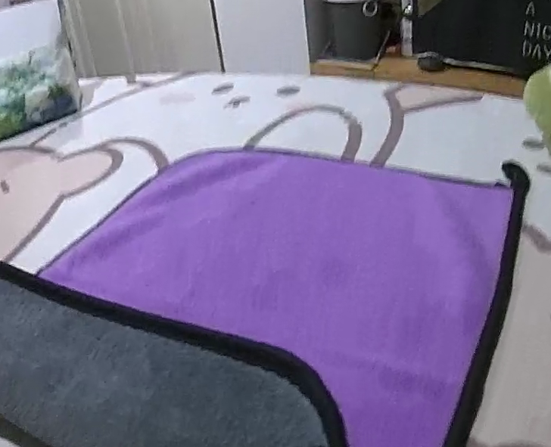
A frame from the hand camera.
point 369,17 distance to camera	214 centimetres
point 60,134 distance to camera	62 centimetres
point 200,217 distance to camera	40 centimetres
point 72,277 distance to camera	36 centimetres
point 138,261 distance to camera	37 centimetres
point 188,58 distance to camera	259 centimetres
